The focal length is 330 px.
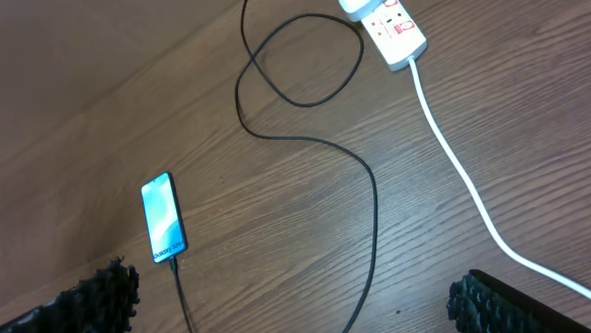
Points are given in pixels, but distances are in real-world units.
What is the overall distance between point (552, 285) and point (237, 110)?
52.7 centimetres

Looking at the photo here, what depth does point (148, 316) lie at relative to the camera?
22.92 inches

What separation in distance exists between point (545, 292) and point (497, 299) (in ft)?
1.267

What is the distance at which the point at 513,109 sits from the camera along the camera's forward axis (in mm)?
422

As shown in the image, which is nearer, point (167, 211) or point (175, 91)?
point (167, 211)

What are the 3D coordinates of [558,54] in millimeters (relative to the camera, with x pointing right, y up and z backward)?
(342, 147, -416)

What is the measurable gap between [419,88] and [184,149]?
43.8cm

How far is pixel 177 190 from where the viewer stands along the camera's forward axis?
0.625 m

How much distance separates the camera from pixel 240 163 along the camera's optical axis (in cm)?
58.0

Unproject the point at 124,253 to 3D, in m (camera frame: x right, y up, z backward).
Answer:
(-0.330, -0.168, -0.641)

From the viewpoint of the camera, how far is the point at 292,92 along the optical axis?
22.53 inches

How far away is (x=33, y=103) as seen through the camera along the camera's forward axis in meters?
0.760

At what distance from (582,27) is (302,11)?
0.423 m

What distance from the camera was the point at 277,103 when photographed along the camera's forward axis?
58.0 centimetres

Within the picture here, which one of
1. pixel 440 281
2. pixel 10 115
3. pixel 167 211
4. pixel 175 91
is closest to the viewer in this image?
pixel 440 281

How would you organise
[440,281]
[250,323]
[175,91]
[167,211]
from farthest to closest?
[175,91]
[167,211]
[250,323]
[440,281]

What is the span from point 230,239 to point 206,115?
0.245 metres

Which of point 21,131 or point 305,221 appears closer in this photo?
point 305,221

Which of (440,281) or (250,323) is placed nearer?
(440,281)

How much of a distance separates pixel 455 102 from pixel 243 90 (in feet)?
1.202

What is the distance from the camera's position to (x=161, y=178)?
63.8 cm

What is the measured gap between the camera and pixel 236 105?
617 mm

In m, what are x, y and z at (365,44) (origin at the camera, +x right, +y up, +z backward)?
(0.116, 0.202, -0.537)
